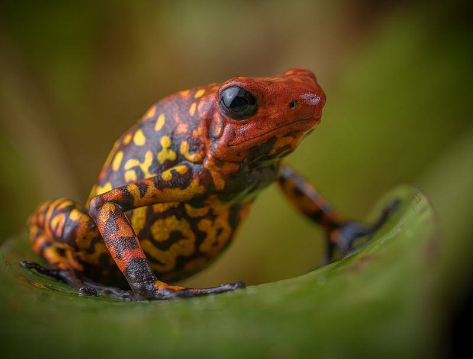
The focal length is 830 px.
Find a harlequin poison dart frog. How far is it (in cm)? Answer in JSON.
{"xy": [187, 190], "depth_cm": 8.1}
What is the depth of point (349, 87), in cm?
10.3
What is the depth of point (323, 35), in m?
0.111
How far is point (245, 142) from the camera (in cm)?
7.8
